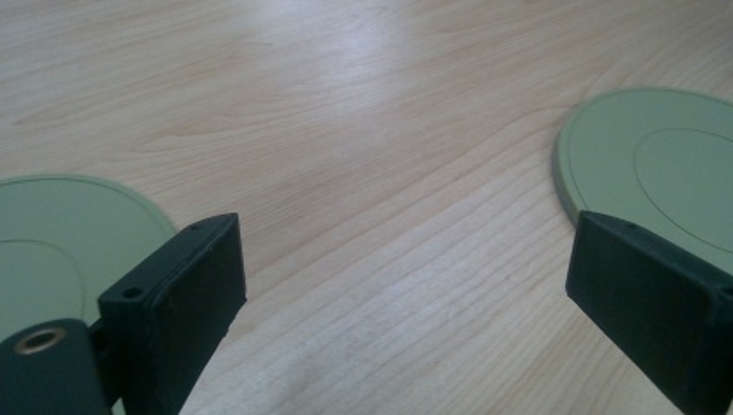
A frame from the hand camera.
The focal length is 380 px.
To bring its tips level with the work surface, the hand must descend 5.8cm.
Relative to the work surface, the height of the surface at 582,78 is 0.0cm.
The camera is 15.6cm above the work surface.
